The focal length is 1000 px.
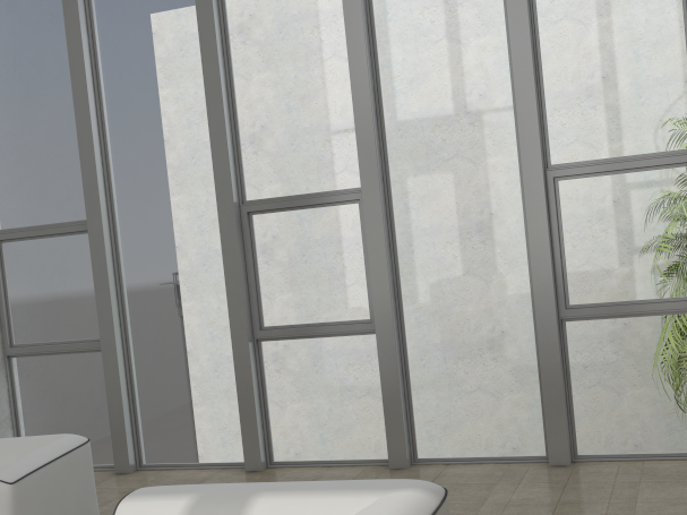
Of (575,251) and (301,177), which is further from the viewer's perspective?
(301,177)

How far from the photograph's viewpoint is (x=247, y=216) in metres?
6.05

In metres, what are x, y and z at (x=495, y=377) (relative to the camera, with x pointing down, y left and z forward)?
(0.68, -0.85, 5.64)

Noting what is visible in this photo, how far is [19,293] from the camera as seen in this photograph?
6.65 metres

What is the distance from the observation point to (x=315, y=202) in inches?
232

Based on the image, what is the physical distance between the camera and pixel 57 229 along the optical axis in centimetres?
648

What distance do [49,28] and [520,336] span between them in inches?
140

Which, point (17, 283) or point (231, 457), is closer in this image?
point (231, 457)

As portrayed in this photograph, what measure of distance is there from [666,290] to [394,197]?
157 cm

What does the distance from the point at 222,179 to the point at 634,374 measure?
8.55 ft

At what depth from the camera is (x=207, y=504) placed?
269cm

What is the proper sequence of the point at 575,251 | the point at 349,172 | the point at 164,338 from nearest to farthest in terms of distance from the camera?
the point at 575,251 < the point at 349,172 < the point at 164,338

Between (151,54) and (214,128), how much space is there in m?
0.69

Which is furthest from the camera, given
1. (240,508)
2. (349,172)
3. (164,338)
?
(164,338)

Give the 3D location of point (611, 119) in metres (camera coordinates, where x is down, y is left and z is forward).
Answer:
(-0.73, -1.43, 5.36)

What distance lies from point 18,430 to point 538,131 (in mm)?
3939

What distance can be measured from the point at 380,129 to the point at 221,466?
2.30 m

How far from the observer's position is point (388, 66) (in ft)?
18.8

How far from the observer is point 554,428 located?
544cm

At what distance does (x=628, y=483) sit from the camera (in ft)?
16.2

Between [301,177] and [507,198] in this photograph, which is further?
[301,177]

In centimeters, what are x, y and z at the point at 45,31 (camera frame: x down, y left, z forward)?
(-145, 191, 647)

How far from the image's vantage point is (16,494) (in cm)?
325
